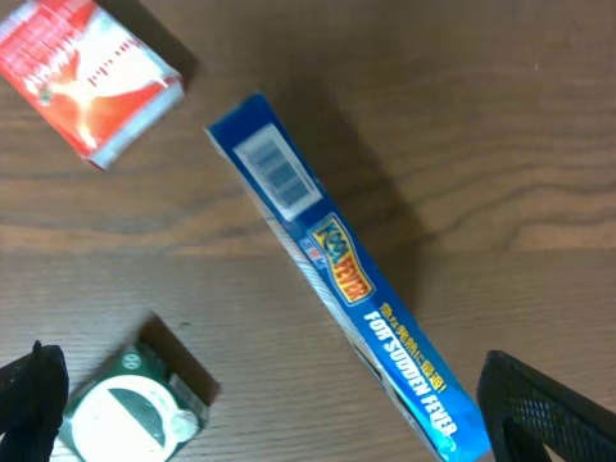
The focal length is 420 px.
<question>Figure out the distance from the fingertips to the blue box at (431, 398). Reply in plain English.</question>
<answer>That's about 9.6 cm.</answer>
